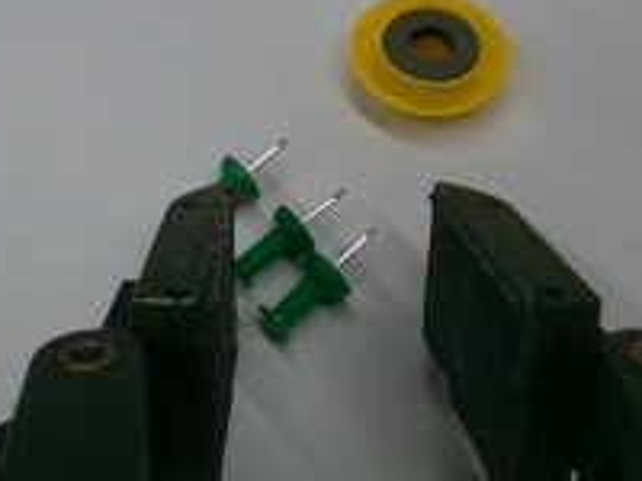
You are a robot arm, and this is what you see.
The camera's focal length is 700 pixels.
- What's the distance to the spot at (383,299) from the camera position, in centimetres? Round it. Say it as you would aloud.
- Eleven centimetres.
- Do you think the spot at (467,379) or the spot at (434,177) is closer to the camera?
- The spot at (467,379).
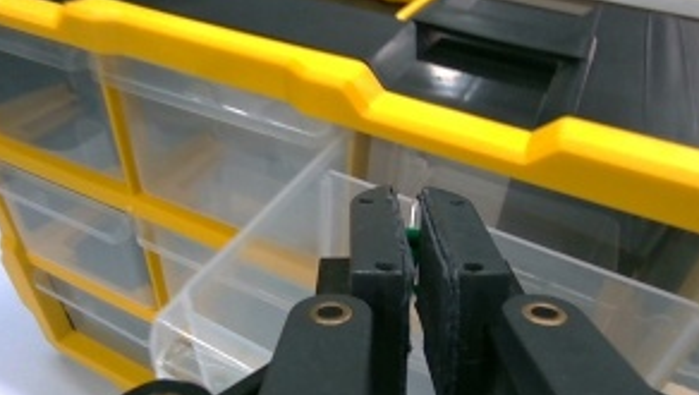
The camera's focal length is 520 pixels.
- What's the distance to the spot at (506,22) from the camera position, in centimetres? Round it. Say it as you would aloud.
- Twenty-two centimetres.
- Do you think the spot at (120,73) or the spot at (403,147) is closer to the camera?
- The spot at (403,147).
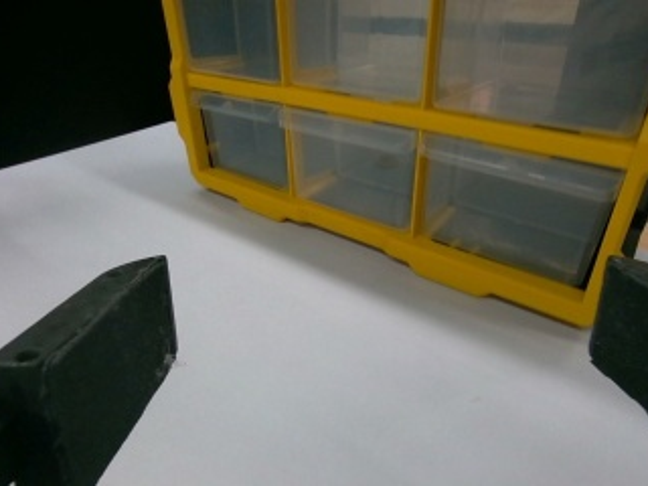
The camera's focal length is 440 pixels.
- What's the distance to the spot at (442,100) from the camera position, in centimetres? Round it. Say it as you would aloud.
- Twenty-seven centimetres.
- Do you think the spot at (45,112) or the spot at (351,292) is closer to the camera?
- The spot at (351,292).
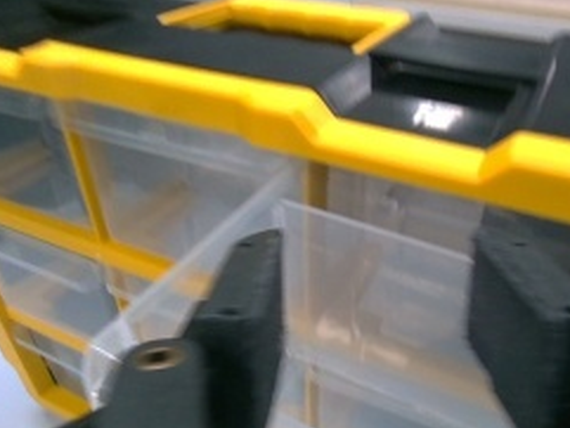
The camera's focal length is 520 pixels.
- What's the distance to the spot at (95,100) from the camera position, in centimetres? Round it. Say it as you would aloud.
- Twenty-one centimetres.
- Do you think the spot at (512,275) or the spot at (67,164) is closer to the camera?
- The spot at (512,275).
